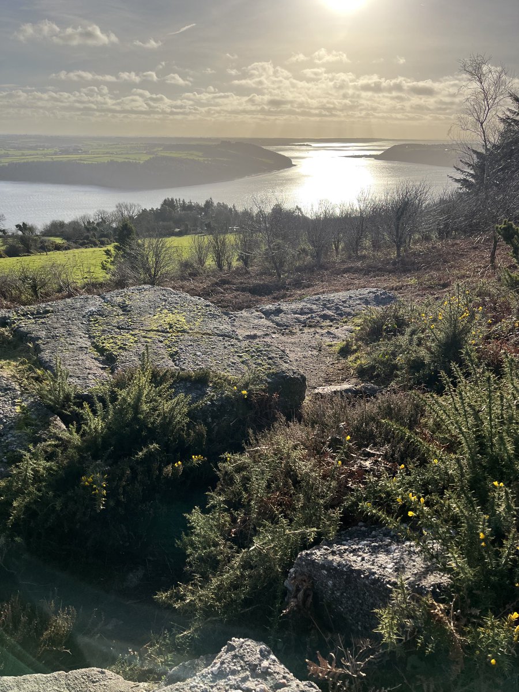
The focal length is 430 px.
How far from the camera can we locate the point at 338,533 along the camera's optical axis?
338 centimetres

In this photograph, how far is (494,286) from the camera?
9.25 m

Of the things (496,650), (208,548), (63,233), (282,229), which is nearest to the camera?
(496,650)

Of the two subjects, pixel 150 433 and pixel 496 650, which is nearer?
pixel 496 650

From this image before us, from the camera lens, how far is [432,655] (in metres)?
2.43

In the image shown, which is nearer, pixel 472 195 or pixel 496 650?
pixel 496 650

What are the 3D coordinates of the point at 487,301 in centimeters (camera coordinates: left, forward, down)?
(-447, 840, -86)

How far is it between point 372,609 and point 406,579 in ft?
1.02

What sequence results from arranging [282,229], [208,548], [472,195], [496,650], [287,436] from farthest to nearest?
[282,229] → [472,195] → [287,436] → [208,548] → [496,650]

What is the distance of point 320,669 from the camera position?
2.34 metres

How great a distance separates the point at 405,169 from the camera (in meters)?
69.5

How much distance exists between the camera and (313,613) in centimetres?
300

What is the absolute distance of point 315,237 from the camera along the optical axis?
27656 mm

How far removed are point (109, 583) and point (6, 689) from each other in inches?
50.3

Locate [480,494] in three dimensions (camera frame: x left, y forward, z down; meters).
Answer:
(-1.57, 3.05, 1.06)

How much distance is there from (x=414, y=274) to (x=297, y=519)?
1388cm

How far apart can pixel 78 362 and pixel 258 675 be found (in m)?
4.50

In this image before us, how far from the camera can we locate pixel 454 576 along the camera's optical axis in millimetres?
2553

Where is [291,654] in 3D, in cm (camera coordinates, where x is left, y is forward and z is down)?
(-21, 280, 201)

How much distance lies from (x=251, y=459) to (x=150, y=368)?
6.34 ft

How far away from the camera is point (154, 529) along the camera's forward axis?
13.7ft

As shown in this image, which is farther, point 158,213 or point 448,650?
point 158,213

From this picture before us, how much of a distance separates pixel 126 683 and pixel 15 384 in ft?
12.1
